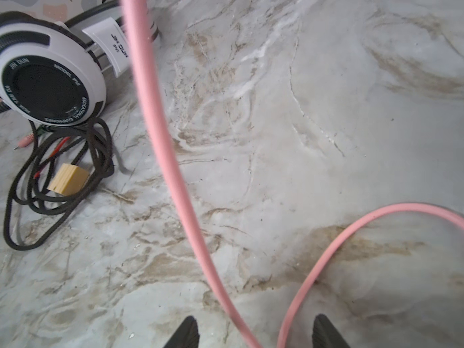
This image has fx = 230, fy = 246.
1. which way in the cam pic up or down so the jaws face the white headphones
Tell me briefly.
Move the hand up.
2. How far should the end effector advance along its axis to be level with the white headphones in centimetres? Tell me briefly.
18.7cm or so.
3. How far must the jaws travel forward to reach the level of the small wooden block in centimetres? Tell me briefly.
That'd be 15.4cm.
4. in gripper frame, up/down to the small wooden block in centimetres? Tell me briefly.
Nudge it 0.4cm up.
